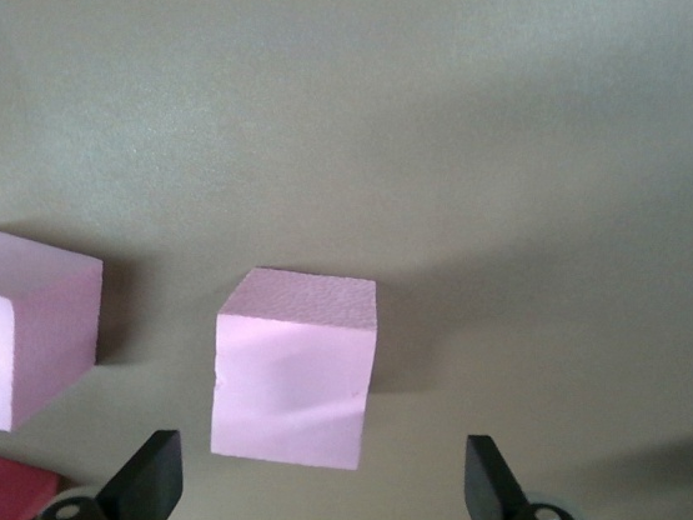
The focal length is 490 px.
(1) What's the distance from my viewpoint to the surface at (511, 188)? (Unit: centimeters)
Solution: 21.8 cm
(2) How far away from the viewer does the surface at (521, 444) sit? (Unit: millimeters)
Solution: 252 mm
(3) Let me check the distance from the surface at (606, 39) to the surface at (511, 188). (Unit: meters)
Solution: 0.070 m
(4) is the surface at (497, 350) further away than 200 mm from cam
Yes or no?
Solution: Yes
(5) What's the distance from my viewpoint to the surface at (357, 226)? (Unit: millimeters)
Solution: 227 mm
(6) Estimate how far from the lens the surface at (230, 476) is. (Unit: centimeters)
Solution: 26.7 cm
